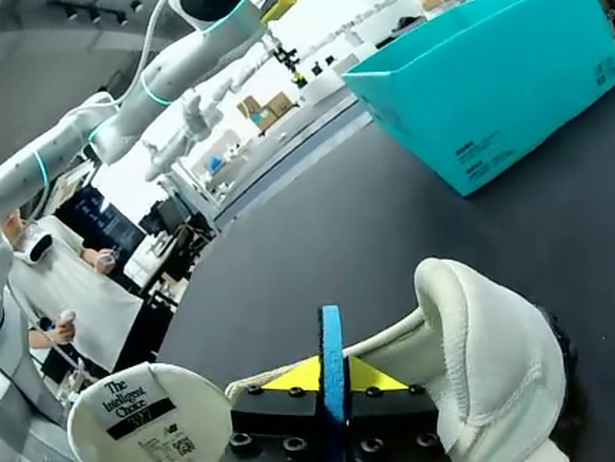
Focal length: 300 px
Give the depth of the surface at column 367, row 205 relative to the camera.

The surface at column 367, row 205 sits about 39.4 cm away.

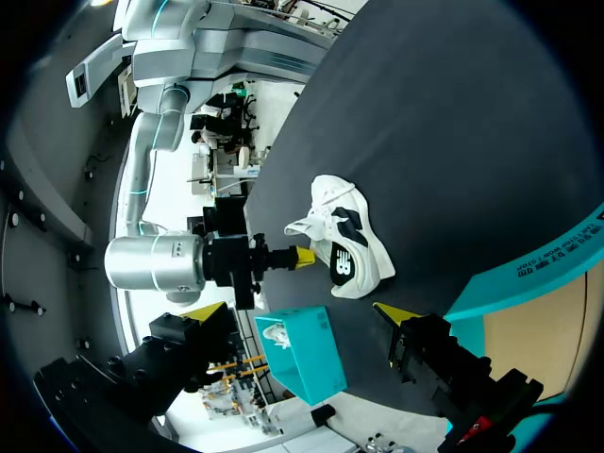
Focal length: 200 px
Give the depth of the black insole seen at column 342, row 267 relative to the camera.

The black insole seen at column 342, row 267 sits about 36.0 cm away.

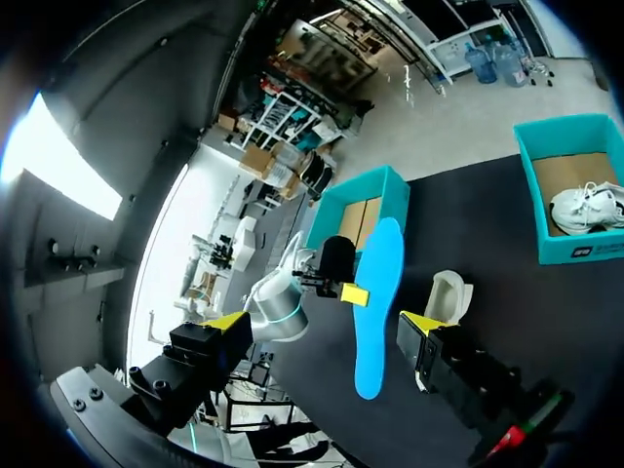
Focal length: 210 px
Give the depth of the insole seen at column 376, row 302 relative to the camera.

The insole seen at column 376, row 302 sits about 24.8 cm away.

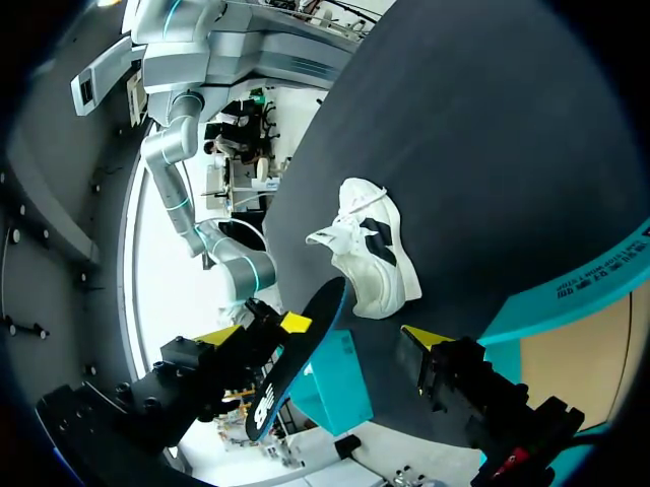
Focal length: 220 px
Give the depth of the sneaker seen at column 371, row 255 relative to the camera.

The sneaker seen at column 371, row 255 sits about 34.4 cm away.

